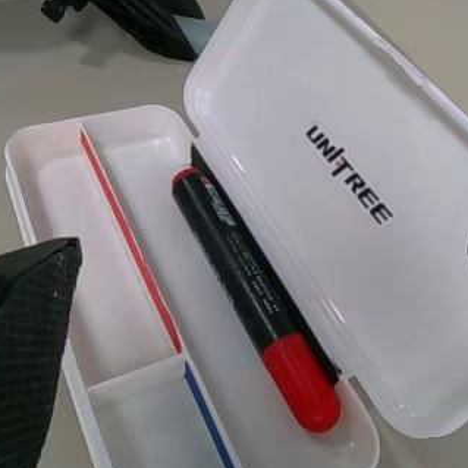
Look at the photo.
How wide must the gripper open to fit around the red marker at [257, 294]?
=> About 1.7 cm
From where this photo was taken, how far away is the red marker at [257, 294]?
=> About 21.9 cm
